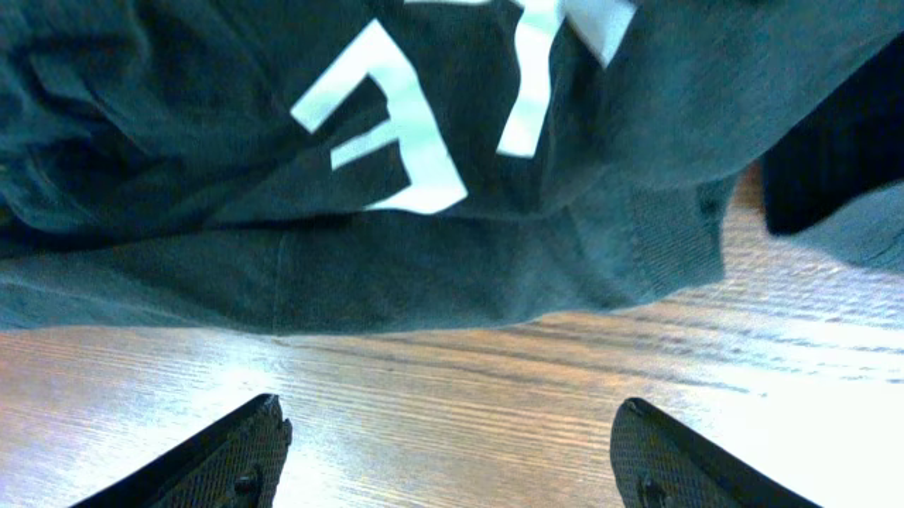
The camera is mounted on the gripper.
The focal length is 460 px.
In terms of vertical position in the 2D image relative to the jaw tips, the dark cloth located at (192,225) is further up.
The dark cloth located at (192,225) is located 0.146m from the end effector's fingertips.
